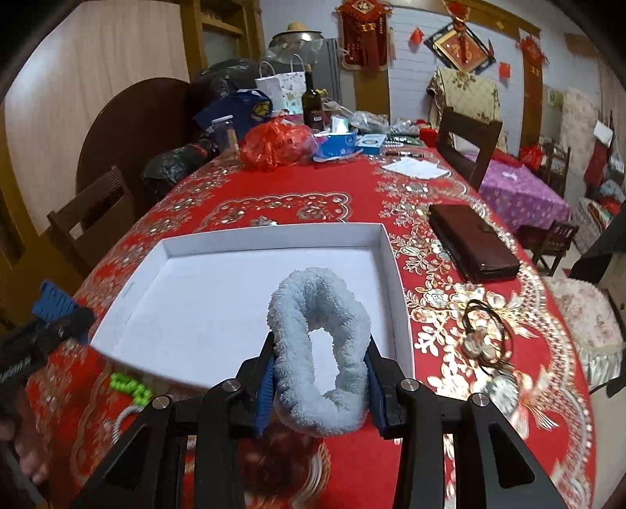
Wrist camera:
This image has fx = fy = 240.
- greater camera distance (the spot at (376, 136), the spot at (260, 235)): the spot at (376, 136)
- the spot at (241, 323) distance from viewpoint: 24 centimeters
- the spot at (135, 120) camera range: 74 centimeters
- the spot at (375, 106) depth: 205 centimeters
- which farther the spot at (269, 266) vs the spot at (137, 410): the spot at (269, 266)
